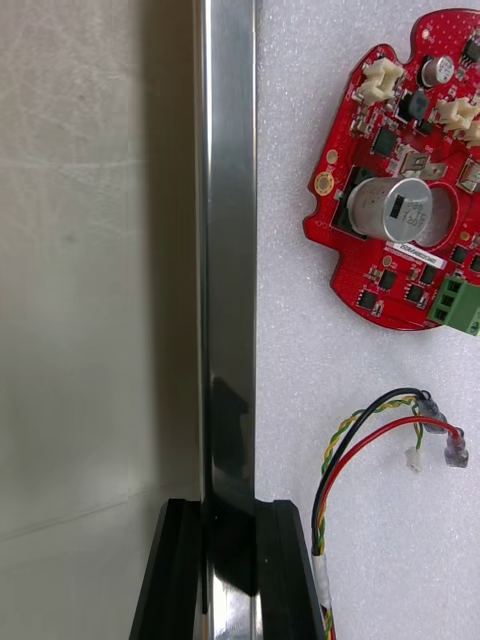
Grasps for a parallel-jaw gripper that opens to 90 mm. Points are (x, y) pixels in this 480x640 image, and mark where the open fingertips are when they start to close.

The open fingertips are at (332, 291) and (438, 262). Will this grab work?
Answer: No

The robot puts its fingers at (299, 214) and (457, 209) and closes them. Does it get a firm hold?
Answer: Yes

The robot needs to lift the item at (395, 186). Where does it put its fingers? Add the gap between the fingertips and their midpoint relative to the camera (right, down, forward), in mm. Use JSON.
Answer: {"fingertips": [[381, 269], [385, 144]], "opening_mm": 44, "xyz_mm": [55, -40, 141]}

